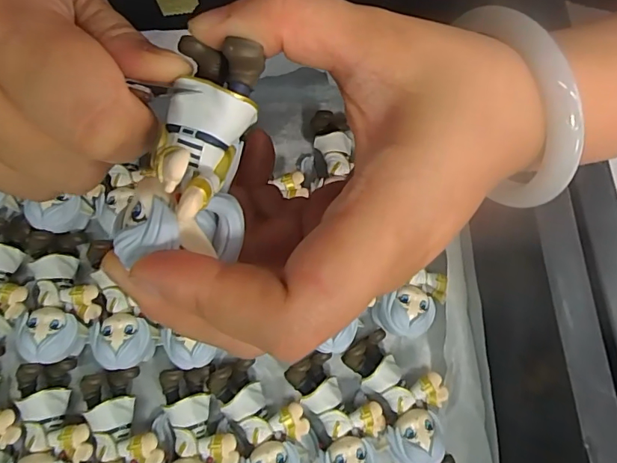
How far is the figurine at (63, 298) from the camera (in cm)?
23.0
